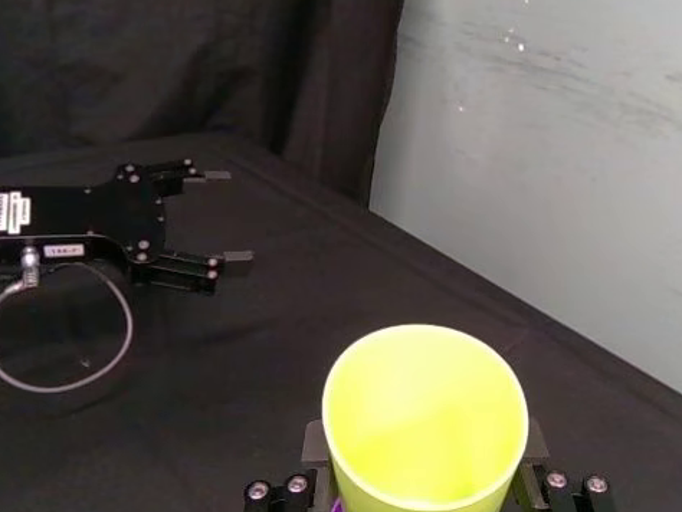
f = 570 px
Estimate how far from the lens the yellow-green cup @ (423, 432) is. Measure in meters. 0.185 meters
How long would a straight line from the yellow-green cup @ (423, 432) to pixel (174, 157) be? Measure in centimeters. 66.1 centimeters
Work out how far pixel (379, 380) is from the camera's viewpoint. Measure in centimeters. 17.7 centimeters
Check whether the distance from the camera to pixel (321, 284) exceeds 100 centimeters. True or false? False
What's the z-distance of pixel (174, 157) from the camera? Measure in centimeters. 76.9 centimeters
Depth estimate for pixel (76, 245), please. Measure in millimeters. 350 millimeters
